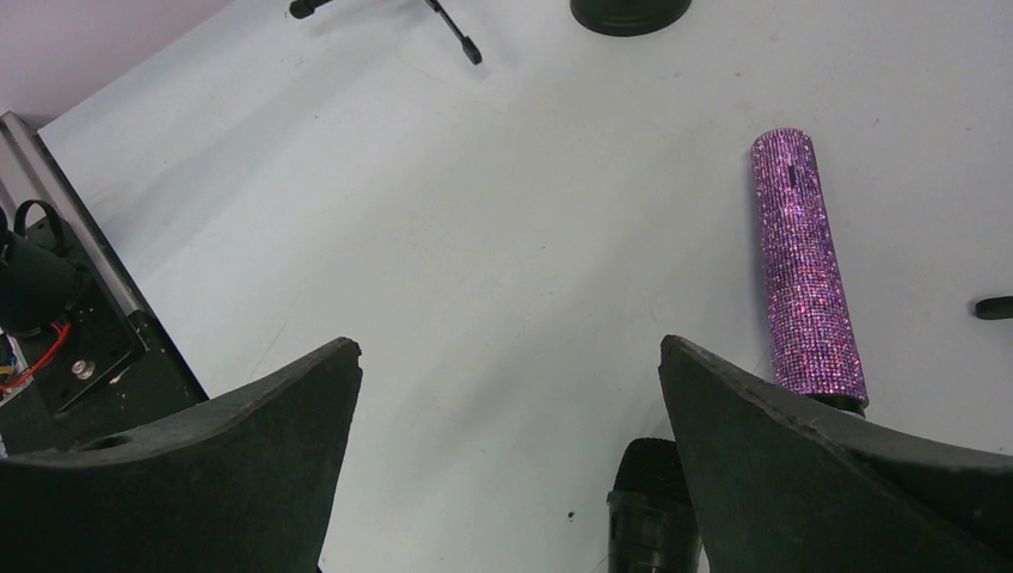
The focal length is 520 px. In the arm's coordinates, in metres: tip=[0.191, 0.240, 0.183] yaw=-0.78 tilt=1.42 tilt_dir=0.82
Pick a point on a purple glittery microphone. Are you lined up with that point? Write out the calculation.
Purple glittery microphone: at (817, 364)
Where the gripper would land if it went straight down: (567, 467)
Offset right in the image ≈ 0.131 m
Offset up in the image ≈ 0.037 m
Image right, in the arm's axes = (cos(yaw), sin(yaw)) = (cos(-0.78), sin(-0.78)) = (0.711, -0.703)
Image up, in the arm's axes = (-sin(yaw), cos(yaw)) = (0.703, 0.711)
Move = offset right × image right + offset up × image up = 0.131 × (0.711, -0.703) + 0.037 × (0.703, 0.711) = (0.119, -0.066) m
New position = tip + move = (0.191, 0.240) + (0.119, -0.066) = (0.310, 0.174) m
Length of the move = √(0.119² + (-0.066)²) = 0.136 m
Lined up (within 0.02 m)? 0.136 ≥ 0.02, so no
